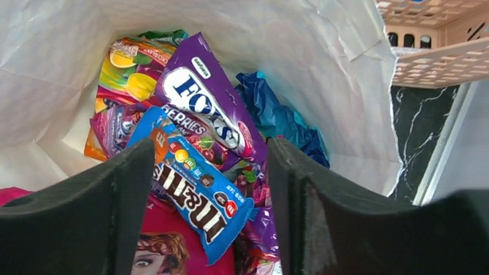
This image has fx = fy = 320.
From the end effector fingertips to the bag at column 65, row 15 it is 6 inches.
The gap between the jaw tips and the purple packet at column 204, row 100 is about 5 inches.
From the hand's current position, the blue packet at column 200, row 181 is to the left.
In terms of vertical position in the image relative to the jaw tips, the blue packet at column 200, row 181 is further down.
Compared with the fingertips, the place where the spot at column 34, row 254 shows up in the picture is lower.
